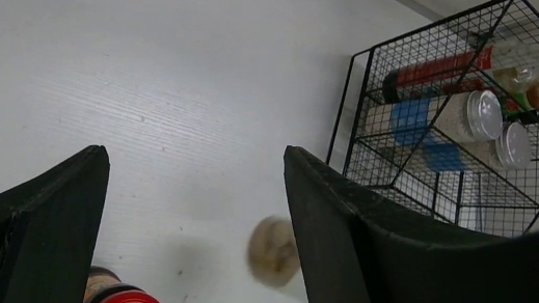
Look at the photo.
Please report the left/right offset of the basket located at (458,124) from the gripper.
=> 291 millimetres to the right
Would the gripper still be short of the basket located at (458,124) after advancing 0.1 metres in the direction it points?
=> yes
